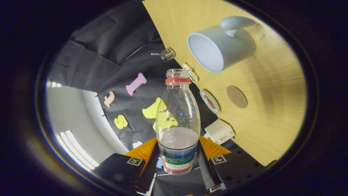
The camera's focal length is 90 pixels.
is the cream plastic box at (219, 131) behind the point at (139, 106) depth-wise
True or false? False.
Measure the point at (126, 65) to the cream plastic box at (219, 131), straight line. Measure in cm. It's about 126.1 cm.
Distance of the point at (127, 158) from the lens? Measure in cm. Estimated at 6.3 cm.
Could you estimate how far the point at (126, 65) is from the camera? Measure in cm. Approximately 93.5 cm.
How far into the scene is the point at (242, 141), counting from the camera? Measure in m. 0.440 m or so.
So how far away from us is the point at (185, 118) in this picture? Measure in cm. It's 9.7 cm away.
